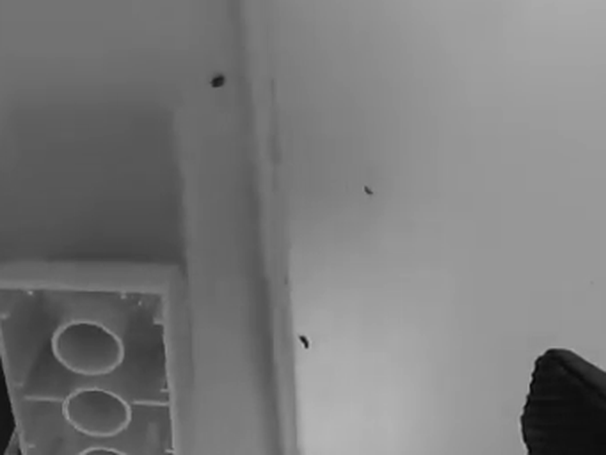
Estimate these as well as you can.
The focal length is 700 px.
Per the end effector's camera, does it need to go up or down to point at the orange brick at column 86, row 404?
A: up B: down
B
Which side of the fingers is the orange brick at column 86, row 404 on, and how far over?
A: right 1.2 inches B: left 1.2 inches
B
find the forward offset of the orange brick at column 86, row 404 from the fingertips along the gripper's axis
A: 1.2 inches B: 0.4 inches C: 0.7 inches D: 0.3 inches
A
